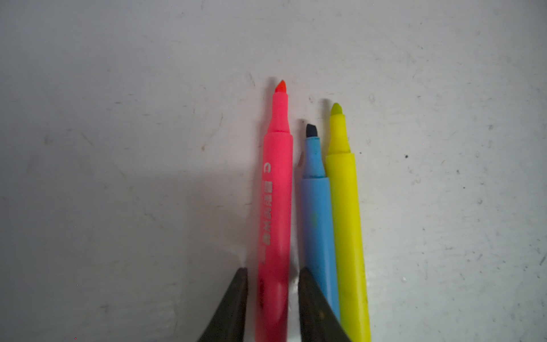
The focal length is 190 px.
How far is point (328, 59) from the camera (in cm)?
11.0
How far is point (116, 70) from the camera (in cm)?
9.1
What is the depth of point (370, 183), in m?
0.112
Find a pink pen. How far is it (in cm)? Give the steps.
Location: (277, 193)
Endpoints: (260, 211), (291, 212)
Apparent size = √((291 − 260)² + (212 − 211)²) = 31 px
True size ≈ 1.5 cm
Distance = focal length × true size ÷ apparent size = 190 × 1.5 ÷ 31 = 9.2 cm
